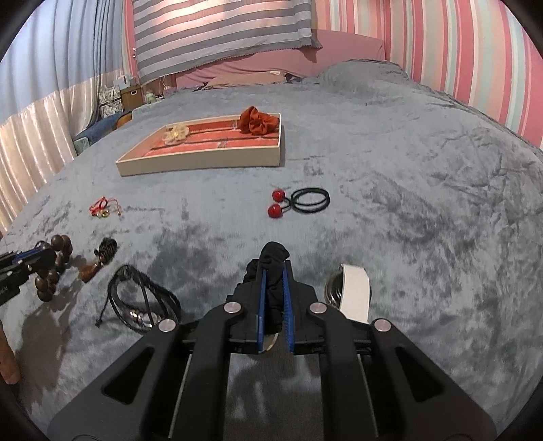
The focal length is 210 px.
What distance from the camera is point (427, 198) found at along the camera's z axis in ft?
0.803

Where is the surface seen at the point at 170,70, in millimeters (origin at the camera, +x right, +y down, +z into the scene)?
(-959, -1385, 1474)

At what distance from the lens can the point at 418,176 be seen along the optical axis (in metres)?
0.282

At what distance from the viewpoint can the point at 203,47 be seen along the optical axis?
53.51 inches

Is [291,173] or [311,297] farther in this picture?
[291,173]

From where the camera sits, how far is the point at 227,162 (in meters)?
0.330

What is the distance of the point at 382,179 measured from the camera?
286mm

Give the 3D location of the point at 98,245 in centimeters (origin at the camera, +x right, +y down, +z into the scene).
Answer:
(-22.7, 3.8, 20.5)

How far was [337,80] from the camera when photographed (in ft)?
3.668

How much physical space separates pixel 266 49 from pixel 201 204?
184.1 centimetres

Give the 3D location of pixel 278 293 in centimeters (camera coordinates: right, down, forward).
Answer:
(0.3, 3.9, 10.1)

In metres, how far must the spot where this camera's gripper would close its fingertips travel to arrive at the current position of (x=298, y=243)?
0.084

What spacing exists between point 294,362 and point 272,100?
0.886m

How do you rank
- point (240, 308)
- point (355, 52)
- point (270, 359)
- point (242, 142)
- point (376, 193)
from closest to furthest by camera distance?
point (240, 308) → point (270, 359) → point (376, 193) → point (242, 142) → point (355, 52)

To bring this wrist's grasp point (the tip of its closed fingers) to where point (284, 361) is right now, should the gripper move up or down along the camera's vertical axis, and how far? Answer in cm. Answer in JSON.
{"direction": "down", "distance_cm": 6.9}

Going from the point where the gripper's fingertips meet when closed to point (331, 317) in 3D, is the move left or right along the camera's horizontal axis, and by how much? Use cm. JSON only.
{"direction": "right", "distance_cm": 2.1}

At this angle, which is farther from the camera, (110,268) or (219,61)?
(219,61)

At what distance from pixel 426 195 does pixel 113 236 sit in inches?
17.40

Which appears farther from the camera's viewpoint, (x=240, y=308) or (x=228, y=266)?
(x=228, y=266)

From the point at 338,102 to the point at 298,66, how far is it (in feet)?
3.578

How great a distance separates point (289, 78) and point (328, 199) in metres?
1.727

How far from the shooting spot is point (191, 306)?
15.9 cm

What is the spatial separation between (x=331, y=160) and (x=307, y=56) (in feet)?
5.635

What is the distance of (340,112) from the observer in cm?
62.4

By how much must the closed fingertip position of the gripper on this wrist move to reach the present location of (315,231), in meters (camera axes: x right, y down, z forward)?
(0.045, -0.020, 0.090)

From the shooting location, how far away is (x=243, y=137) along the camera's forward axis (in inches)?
17.57

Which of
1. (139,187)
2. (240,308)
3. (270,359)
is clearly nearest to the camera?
(240,308)
